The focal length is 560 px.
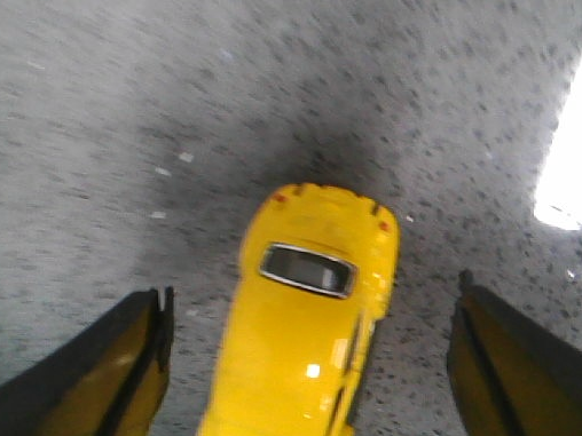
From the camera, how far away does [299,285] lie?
0.504ft

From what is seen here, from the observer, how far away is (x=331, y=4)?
0.18 m

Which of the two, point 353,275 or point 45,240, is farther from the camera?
point 45,240

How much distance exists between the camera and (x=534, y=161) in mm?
166

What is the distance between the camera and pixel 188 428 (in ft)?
0.69

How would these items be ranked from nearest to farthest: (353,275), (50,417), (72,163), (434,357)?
1. (50,417)
2. (353,275)
3. (434,357)
4. (72,163)

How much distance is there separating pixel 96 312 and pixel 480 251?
5.48 inches

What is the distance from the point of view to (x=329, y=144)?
0.596ft

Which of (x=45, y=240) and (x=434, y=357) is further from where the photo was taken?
(x=45, y=240)

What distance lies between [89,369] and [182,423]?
0.456 feet

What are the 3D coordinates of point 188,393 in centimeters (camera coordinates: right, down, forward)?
(-3.7, 6.3, 20.8)

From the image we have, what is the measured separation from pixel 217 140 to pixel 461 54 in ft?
0.27

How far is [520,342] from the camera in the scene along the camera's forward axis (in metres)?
0.09

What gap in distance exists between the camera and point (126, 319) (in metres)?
0.10

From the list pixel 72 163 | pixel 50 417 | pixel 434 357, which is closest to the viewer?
pixel 50 417

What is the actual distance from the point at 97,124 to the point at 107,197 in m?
0.03

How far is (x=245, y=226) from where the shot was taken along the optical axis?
193 mm

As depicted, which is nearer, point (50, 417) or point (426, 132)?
point (50, 417)

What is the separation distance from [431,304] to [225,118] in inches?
3.61

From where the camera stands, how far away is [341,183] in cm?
18.2

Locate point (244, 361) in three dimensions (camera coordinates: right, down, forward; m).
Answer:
(-0.013, 0.039, 0.156)

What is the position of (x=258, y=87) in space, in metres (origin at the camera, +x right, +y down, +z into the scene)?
(-0.011, -0.043, 0.185)
